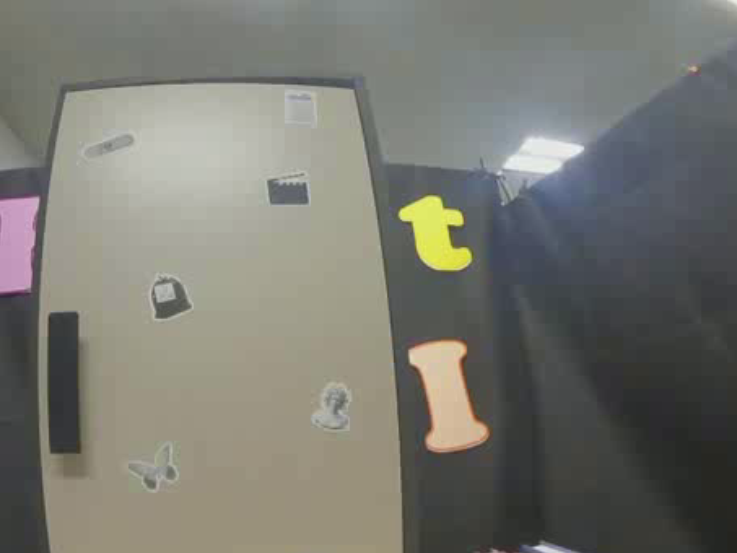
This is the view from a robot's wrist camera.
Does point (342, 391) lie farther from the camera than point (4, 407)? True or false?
False
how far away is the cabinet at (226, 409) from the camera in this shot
Approximately 457 millimeters
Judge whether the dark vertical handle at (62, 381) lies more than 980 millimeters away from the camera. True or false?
False
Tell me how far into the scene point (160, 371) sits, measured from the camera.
Approximately 454 millimeters
